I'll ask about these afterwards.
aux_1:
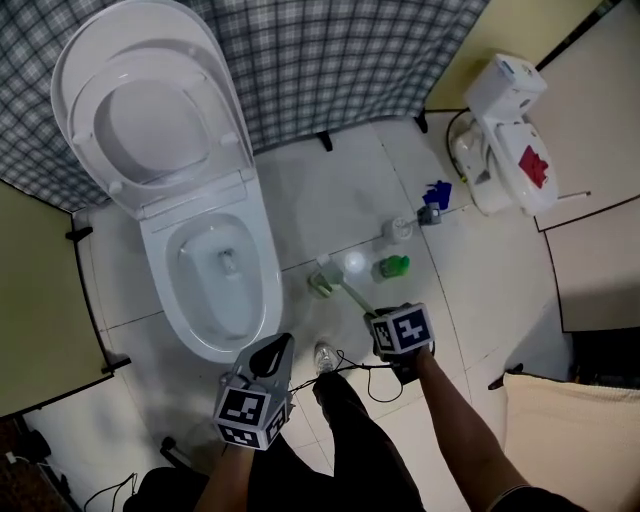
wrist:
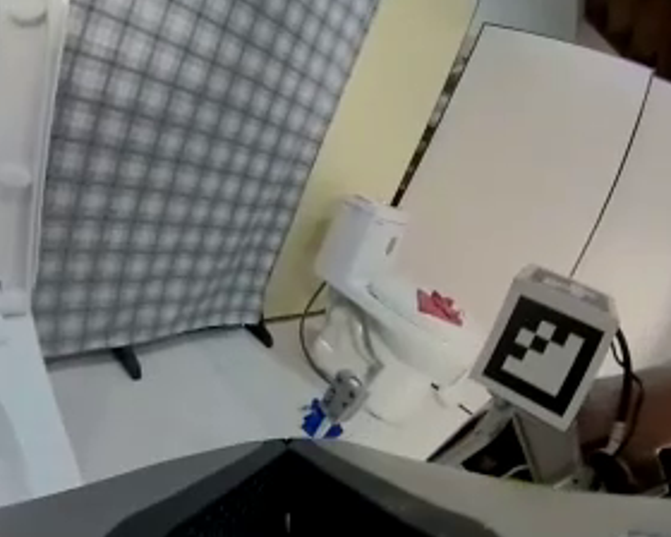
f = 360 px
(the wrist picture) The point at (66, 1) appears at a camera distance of 278 mm.
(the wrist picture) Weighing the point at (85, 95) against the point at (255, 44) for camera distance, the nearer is the point at (85, 95).
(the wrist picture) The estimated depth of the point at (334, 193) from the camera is 1357 mm.
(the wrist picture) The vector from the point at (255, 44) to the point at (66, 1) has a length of 549 mm.
